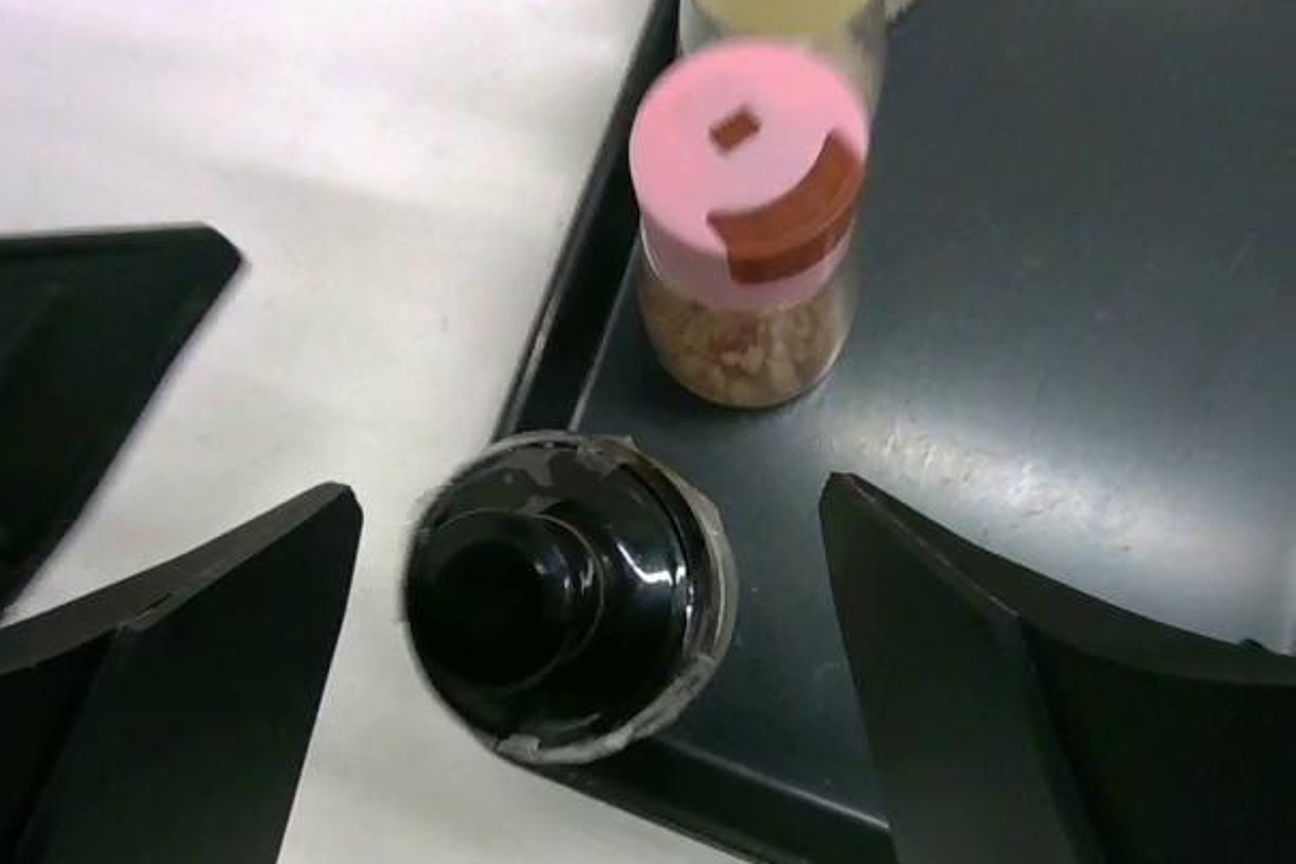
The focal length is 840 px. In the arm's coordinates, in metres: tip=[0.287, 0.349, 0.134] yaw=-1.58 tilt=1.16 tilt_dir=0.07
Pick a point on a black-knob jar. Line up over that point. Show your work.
Black-knob jar: at (563, 619)
Where the gripper would land: (587, 499)
Offset right in the image ≈ 0.000 m
Offset up in the image ≈ -0.021 m
Image right, in the arm's axes = (cos(yaw), sin(yaw)) = (cos(-1.58), sin(-1.58)) = (-0.009, -1.000)
Image up, in the arm's axes = (-sin(yaw), cos(yaw)) = (1.000, -0.009)
Move = offset right × image right + offset up × image up = 0.000 × (-0.009, -1.000) + (-0.021) × (1.000, -0.009) = (-0.021, 0.000) m
Goal = tip + move = (0.287, 0.349) + (-0.021, 0.000) = (0.266, 0.349) m
Distance to move = √((-0.021)² + 0.000²) = 0.021 m
Lined up to begin with (within 0.02 m)? 0.021 ≥ 0.02, so no
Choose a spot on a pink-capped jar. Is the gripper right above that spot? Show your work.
Pink-capped jar: at (751, 191)
Where the gripper would land: (587, 499)
Offset right in the image ≈ 0.031 m
Offset up in the image ≈ 0.058 m
Image right, in the arm's axes = (cos(yaw), sin(yaw)) = (cos(-1.58), sin(-1.58)) = (-0.009, -1.000)
Image up, in the arm's axes = (-sin(yaw), cos(yaw)) = (1.000, -0.009)
Move = offset right × image right + offset up × image up = 0.031 × (-0.009, -1.000) + 0.058 × (1.000, -0.009) = (0.058, -0.032) m
Goal = tip + move = (0.287, 0.349) + (0.058, -0.032) = (0.345, 0.317) m
Distance to move = √(0.058² + (-0.032)²) = 0.066 m
Lined up (within 0.02 m)? 0.066 ≥ 0.02, so no
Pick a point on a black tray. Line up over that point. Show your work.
Black tray: at (1083, 298)
Where the gripper would land: (587, 499)
Offset right in the image ≈ 0.129 m
Offset up in the image ≈ 0.072 m
Image right, in the arm's axes = (cos(yaw), sin(yaw)) = (cos(-1.58), sin(-1.58)) = (-0.009, -1.000)
Image up, in the arm's axes = (-sin(yaw), cos(yaw)) = (1.000, -0.009)
Move = offset right × image right + offset up × image up = 0.129 × (-0.009, -1.000) + 0.072 × (1.000, -0.009) = (0.071, -0.130) m
Goal = tip + move = (0.287, 0.349) + (0.071, -0.130) = (0.358, 0.219) m
Distance to move = √(0.071² + (-0.130)²) = 0.148 m
Lined up to begin with (within 0.02 m)? 0.148 ≥ 0.02, so no
